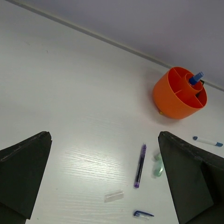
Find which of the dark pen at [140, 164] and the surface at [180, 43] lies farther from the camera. the surface at [180, 43]
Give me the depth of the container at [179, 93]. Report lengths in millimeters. about 523 millimeters
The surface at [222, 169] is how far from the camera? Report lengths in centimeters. about 6.9 centimeters
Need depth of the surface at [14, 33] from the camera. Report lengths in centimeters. about 47.9 centimeters
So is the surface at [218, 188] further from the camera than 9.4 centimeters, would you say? no
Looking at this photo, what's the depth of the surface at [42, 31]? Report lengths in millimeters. about 525 millimeters
